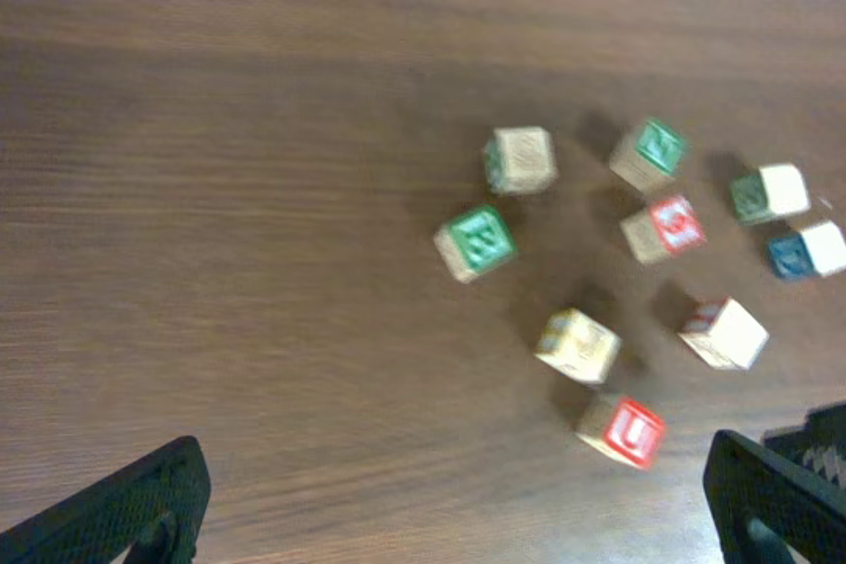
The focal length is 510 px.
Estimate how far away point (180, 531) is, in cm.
8.6
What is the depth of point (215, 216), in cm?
28.5
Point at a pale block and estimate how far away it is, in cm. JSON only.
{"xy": [578, 345], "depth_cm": 28.8}
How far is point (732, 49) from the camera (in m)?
0.40
